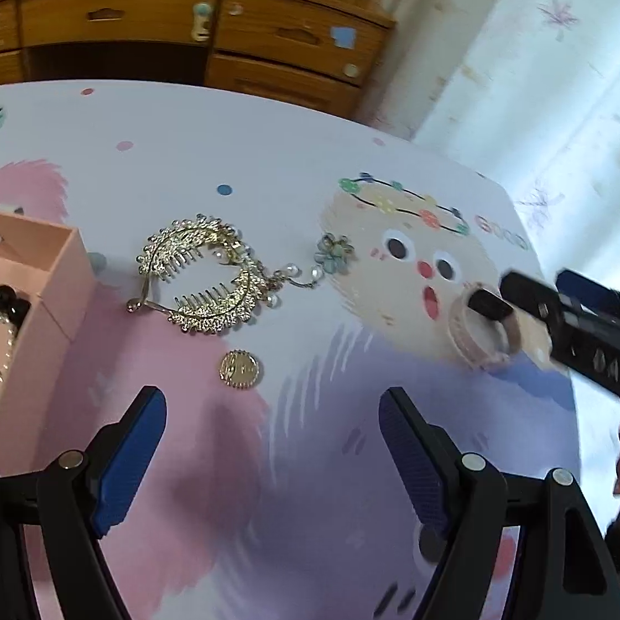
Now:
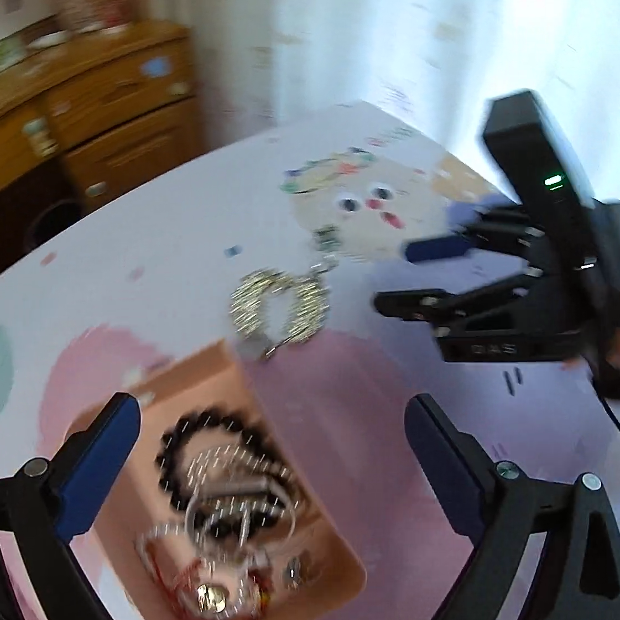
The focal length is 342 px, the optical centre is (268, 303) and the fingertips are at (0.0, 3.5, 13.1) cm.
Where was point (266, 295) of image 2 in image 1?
[204, 251]
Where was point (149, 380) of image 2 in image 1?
out of view
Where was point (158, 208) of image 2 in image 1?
[208, 112]
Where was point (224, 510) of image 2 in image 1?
out of view
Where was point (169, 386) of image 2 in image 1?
[17, 244]
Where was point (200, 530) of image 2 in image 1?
out of view
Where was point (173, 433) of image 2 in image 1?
out of view
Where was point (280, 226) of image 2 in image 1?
[300, 207]
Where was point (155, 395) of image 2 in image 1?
[0, 241]
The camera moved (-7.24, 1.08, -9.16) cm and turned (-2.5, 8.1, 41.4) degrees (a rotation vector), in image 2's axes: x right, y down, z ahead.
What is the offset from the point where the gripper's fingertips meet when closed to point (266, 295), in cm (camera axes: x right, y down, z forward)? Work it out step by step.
Same point in image 1: (204, 251)
Lens distortion: small
Corrected for the turn = (204, 251) rotated by (2.5, -8.1, -41.4) degrees = (131, 310)
Disparity in x = 131 - 266 = -135 px
Pixels from centre = 131 - 268 = -137 px
Depth = (focal length · move right - pixels from centre · move ahead) / disparity = (342 · (-7.24) - (-137) · (-9.16)) / (-135) = (-2476.08 - 1254.92) / (-135) = -3731 / (-135) = 27.6 cm
Right of the camera = (x - centre x) · depth / focal length = (266 - 268) · 27.6 / 342 = -0.2 cm
Down from the camera = (y - centre y) · depth / focal length = (295 - 303) · 27.6 / 342 = -0.6 cm
Offset = (right, down, depth) - fingertips = (-0.2, -0.6, 27.6) - (0.0, 3.5, 13.1) = (-0.2, -4.1, 14.5) cm
Between the fingers? no
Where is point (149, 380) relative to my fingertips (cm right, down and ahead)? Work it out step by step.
Same point in image 1: out of view, so can't triangulate
Depth by eye ≈ 19.5 cm
Right of the camera ≈ -7.3 cm
Down from the camera ≈ 4.7 cm
Offset = (right, down, depth) - fingertips = (-7.3, 4.7, 19.5) - (0.0, 3.5, 13.1) = (-7.3, 1.2, 6.4) cm
Between the fingers? no
